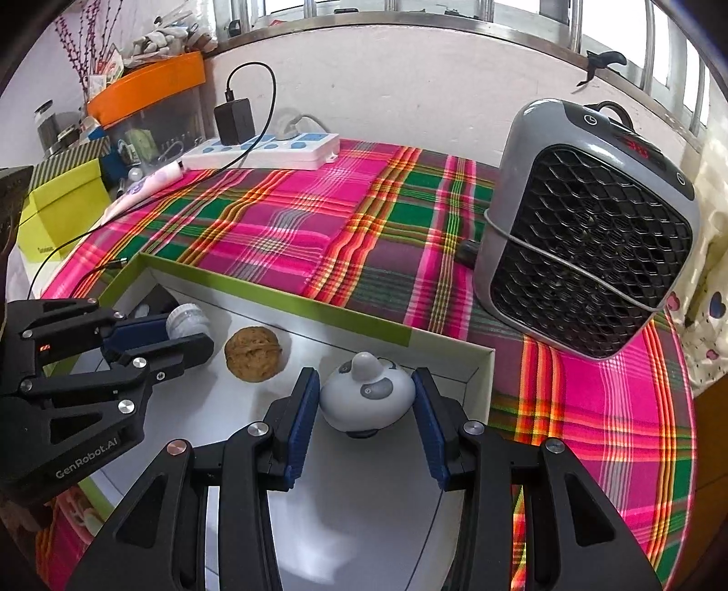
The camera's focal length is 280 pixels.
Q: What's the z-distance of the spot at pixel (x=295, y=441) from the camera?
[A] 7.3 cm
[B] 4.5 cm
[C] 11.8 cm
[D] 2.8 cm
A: A
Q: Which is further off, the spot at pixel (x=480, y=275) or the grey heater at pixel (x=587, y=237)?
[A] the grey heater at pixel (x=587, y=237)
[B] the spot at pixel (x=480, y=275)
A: B
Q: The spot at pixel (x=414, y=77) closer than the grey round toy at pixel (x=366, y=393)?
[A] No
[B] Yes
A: A
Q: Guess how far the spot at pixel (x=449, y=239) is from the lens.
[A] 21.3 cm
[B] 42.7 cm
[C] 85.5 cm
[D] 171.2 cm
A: A
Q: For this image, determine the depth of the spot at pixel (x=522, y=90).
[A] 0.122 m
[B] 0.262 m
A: B
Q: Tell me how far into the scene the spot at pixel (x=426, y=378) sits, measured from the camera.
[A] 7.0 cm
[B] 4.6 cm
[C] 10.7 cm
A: C
